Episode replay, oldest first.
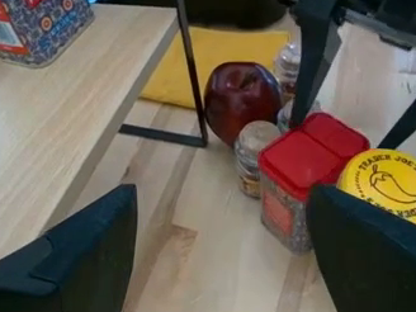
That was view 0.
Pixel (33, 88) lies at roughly 24.2 cm from the camera.
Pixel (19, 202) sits 18.9 cm from the camera.
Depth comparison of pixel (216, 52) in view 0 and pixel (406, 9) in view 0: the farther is pixel (216, 52) in view 0.
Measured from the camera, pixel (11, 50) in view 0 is 24.6 cm away.
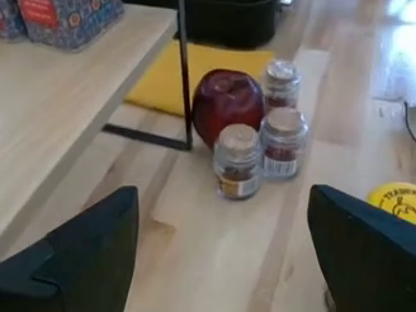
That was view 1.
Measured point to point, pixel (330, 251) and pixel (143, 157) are 31.7 cm apart.
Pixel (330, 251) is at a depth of 9.4 cm.
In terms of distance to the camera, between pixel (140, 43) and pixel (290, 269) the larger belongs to pixel (290, 269).
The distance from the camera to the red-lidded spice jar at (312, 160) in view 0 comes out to 26.8 cm.
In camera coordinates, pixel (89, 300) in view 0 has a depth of 7.1 cm.
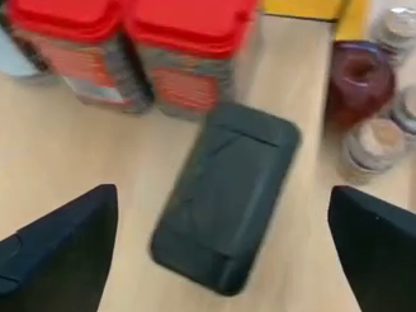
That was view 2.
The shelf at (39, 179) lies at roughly 21.5 cm from the camera.
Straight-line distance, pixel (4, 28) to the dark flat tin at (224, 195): 12.9 cm.
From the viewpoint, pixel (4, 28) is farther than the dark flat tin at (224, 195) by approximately 4.5 cm.
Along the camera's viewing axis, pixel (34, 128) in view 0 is 21.9 cm out.
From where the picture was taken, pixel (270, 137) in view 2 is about 13.7 cm away.
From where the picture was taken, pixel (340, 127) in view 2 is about 33.3 cm away.
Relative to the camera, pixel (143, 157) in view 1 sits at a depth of 39.8 cm.
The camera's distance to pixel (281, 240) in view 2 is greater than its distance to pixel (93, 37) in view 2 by 4.8 cm.
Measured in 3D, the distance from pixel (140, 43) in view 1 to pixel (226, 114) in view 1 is 10.6 cm.
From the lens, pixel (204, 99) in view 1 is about 35.3 cm away.
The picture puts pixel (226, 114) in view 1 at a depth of 34.6 cm.
